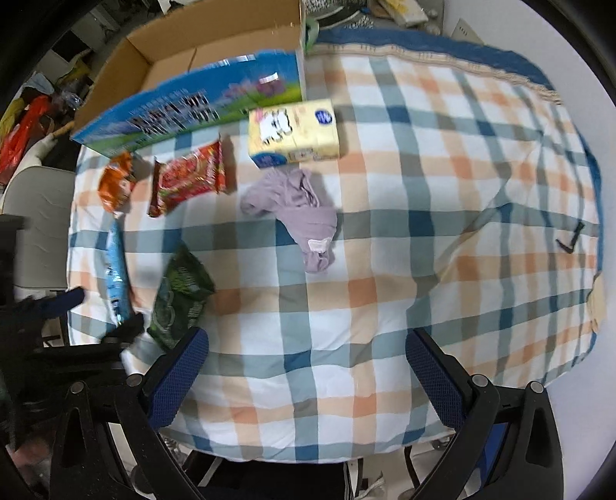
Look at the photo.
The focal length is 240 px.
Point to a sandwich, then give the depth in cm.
not visible
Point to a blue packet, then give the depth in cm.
(116, 273), 22.9 cm
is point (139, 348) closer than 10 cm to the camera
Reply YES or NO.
NO
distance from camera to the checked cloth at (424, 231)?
22.4 cm
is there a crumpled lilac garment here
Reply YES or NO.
YES
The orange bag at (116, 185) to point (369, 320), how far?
35.7 cm
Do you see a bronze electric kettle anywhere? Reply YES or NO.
NO
